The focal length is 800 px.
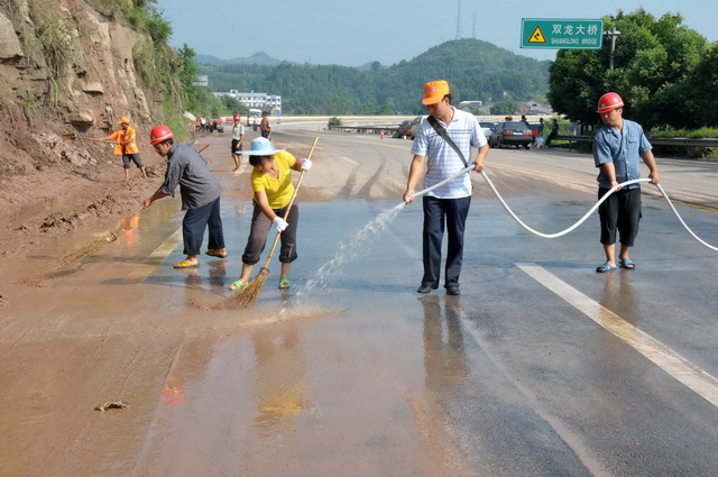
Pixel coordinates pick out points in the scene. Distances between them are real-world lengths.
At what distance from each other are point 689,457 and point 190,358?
313 centimetres

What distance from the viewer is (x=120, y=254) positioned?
9.66 metres

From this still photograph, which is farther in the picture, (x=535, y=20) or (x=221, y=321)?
(x=535, y=20)

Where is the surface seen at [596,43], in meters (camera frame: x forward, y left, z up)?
(38.25, -11.28, 9.28)

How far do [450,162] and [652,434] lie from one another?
367 centimetres

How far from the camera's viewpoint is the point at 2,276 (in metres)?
8.31

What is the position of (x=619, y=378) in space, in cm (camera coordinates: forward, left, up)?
(489, -159, -85)

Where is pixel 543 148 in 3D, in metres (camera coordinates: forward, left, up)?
(42.53, -9.76, 4.75)

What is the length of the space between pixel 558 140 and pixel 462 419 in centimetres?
4786

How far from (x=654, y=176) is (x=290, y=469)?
19.7 ft

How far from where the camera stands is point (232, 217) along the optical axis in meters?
13.0

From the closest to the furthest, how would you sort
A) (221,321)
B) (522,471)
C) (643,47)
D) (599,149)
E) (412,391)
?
(522,471), (412,391), (221,321), (599,149), (643,47)

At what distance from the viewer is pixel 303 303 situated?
23.0ft

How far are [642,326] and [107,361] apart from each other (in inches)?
154

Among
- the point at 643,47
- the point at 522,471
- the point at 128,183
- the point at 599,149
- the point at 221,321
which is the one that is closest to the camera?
the point at 522,471

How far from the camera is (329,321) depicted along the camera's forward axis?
251 inches

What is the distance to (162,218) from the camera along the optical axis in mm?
13109

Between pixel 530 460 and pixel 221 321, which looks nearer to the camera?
pixel 530 460

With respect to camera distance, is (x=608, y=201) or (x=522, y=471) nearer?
(x=522, y=471)

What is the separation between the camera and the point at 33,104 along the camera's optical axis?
18875 mm

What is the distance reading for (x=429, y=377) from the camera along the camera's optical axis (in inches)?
195

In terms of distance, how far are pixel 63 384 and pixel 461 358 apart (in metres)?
2.52

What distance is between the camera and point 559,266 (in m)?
8.47
